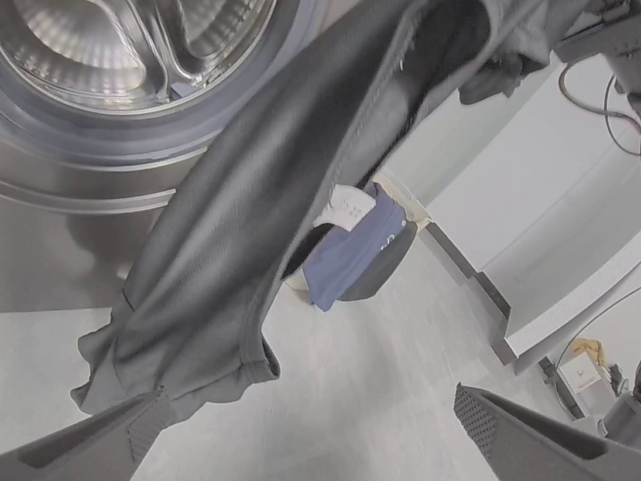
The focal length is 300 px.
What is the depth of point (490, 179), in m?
2.079
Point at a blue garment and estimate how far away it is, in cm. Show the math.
Location: (343, 255)
Edge pixels: (309, 293), (392, 200)
Apparent size = √((392 − 309)² + (293 − 200)²) = 125 px
Actual size ≈ 28.0 cm
Depth = focal length × actual size / apparent size = 300 × 28.0 / 125 = 67.2 cm
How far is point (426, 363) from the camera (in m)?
0.991
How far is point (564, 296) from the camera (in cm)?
129.0
